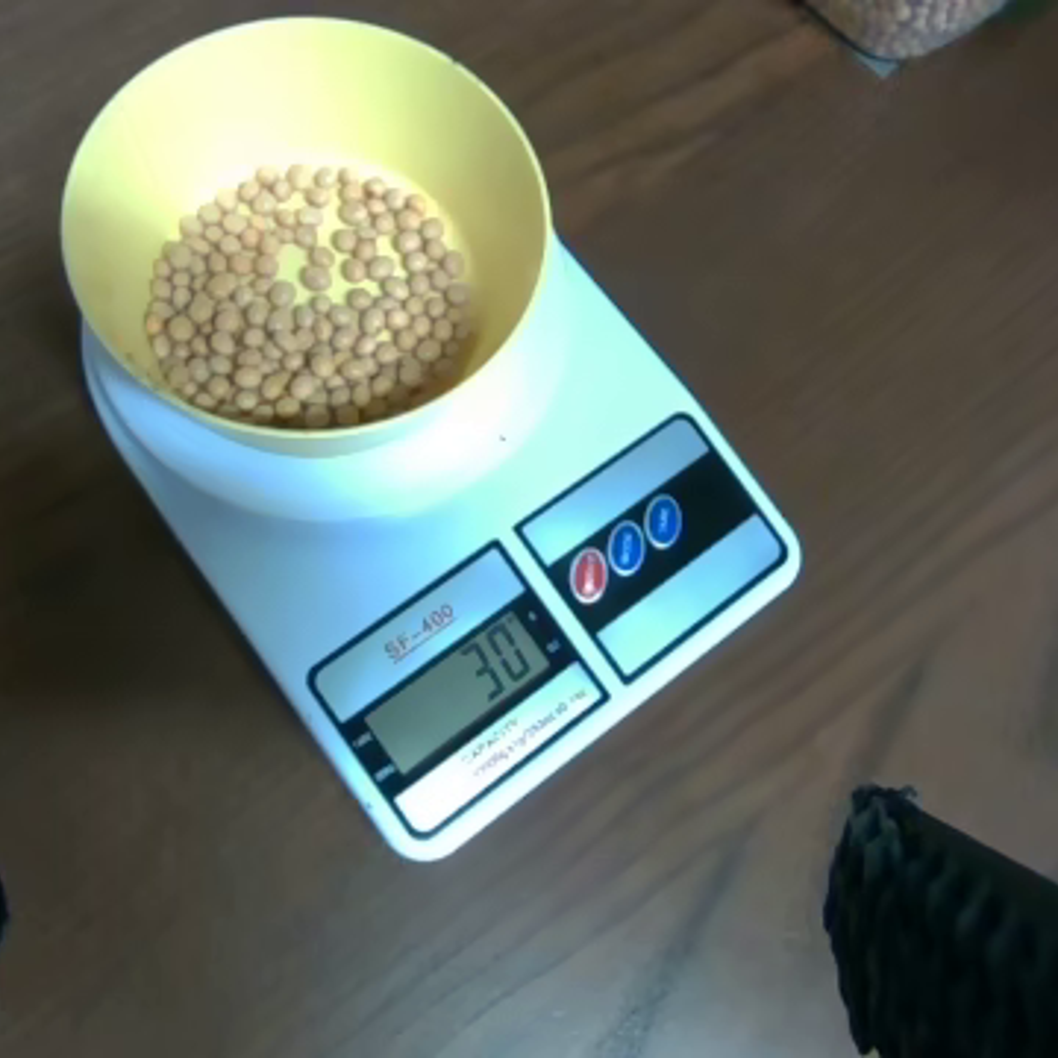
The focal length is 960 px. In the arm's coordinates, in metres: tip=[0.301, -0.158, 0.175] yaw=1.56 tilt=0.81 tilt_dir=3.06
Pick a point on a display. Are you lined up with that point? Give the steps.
Display: pixel (477, 674)
Where the gripper would land if lowered vertically: (358, 878)
Offset right in the image ≈ 0.030 m
Offset up in the image ≈ 0.054 m
Image right, in the arm's axes = (cos(yaw), sin(yaw)) = (cos(1.56), sin(1.56)) = (0.011, 1.000)
Image up, in the arm's axes = (-sin(yaw), cos(yaw)) = (-1.000, 0.011)
Move = offset right × image right + offset up × image up = 0.030 × (0.011, 1.000) + 0.054 × (-1.000, 0.011) = (-0.054, 0.031) m
Target = tip + move = (0.301, -0.158) + (-0.054, 0.031) = (0.247, -0.127) m
Distance to move = √((-0.054)² + 0.031²) = 0.062 m
Lined up (within 0.02 m)? 0.062 ≥ 0.02, so no
